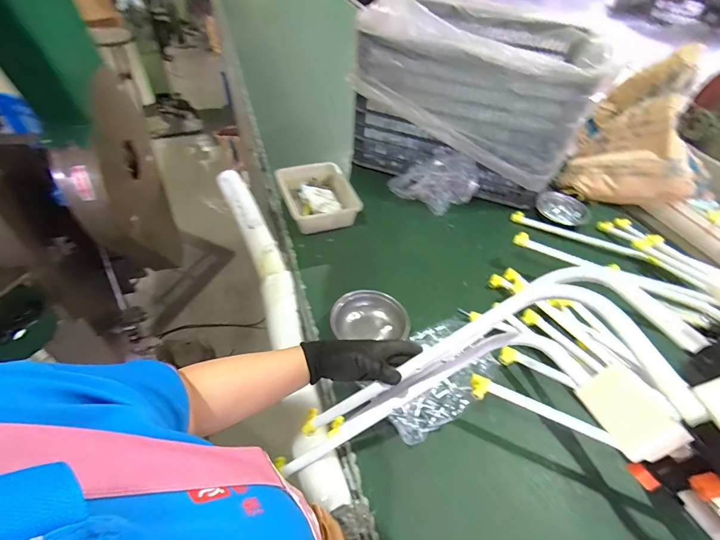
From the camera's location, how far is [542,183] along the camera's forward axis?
3.423ft

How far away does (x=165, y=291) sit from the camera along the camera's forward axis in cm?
188.1

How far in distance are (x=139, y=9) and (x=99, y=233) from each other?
6.499ft

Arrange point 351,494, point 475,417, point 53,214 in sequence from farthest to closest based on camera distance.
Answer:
point 53,214 > point 475,417 > point 351,494

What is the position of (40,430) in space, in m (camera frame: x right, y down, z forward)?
(-0.155, 0.078, 0.177)

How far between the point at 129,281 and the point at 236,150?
118.2 cm

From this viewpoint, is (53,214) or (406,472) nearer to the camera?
(406,472)

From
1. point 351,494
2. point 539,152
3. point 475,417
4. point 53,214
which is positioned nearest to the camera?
point 351,494

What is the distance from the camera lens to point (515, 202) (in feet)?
3.605

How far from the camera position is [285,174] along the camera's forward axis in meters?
1.044

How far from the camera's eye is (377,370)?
1.536 feet

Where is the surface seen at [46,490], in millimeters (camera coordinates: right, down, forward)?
(-123, 87, 143)

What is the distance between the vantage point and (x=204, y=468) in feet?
0.753

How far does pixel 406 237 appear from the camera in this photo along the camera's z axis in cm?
94.2

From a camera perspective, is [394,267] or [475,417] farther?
[394,267]

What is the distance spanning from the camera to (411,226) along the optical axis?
0.963 m

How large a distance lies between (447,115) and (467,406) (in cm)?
74.0

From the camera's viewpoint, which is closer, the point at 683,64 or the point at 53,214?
the point at 53,214

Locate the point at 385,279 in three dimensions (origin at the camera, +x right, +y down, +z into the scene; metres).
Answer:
(0.064, 0.024, 0.896)

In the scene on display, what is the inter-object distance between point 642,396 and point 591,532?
0.414m

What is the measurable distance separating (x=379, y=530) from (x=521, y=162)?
2.907 ft

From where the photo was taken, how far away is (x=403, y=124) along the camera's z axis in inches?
40.58

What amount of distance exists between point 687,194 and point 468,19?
81.7cm
